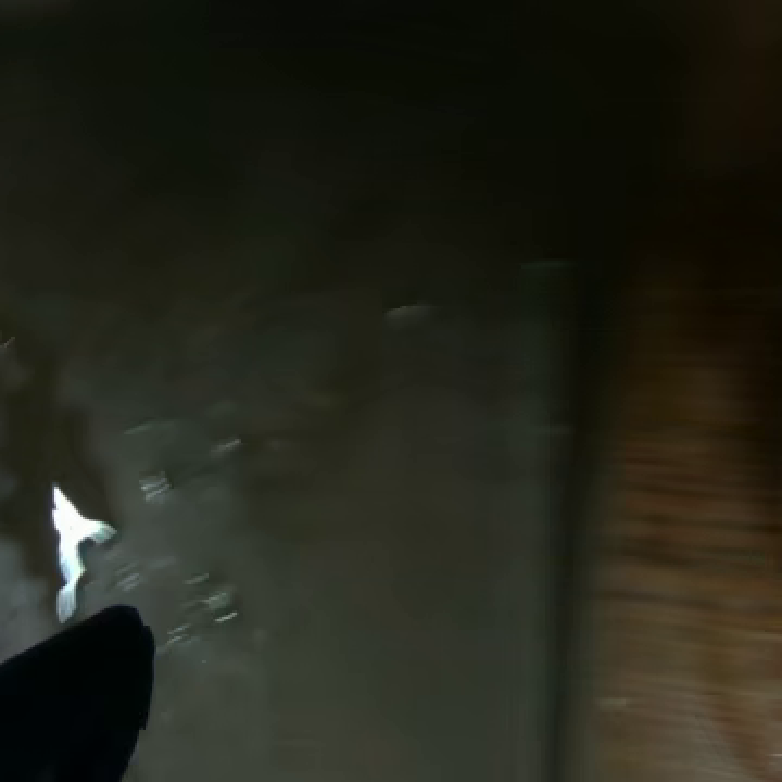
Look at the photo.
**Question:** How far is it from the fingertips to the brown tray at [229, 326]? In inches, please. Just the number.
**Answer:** 4.1

